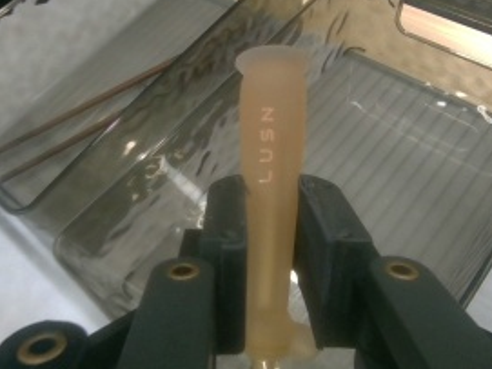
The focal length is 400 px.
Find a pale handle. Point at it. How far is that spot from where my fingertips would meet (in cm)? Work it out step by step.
Where the fingertips would meet: at (266, 203), depth ~ 11.2 cm
Pale handle: at (271, 66), depth ~ 8.6 cm
Forward = object depth - fingertip depth = 8.6 - 11.2 = -2.6 cm
Right of the fingertips ~ -0.1 cm
Down from the fingertips ~ -3.1 cm
Straight-line distance = sqrt(forward**2 + right**2 + down**2) = sqrt((-2.6)**2 + (-0.1)**2 + (-3.1)**2) = 4.0 cm
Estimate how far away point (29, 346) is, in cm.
5.6
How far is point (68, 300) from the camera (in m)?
0.249
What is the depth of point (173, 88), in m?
0.236
